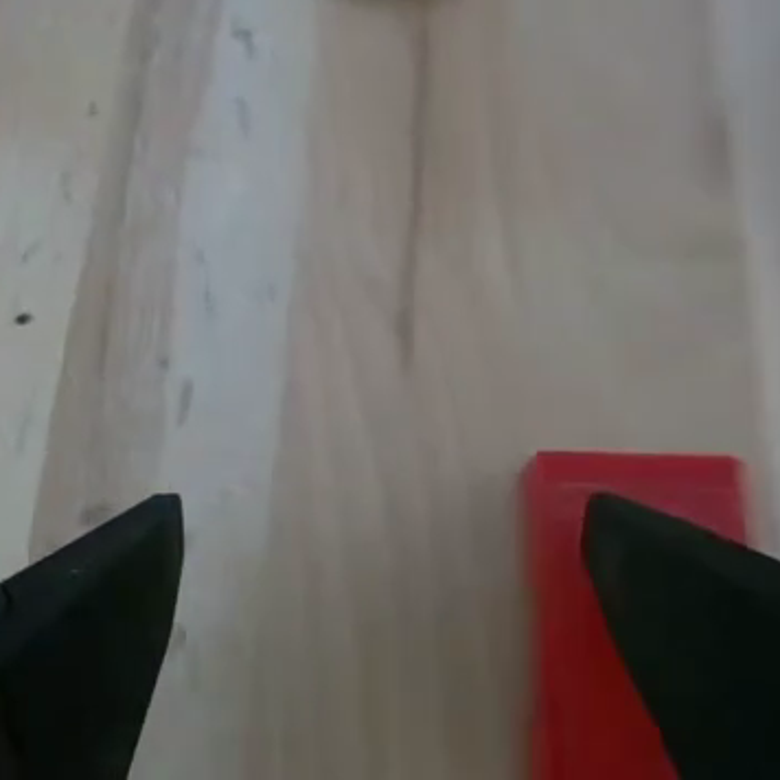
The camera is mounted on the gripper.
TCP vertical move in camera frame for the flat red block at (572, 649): Down.
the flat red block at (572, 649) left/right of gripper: Right.
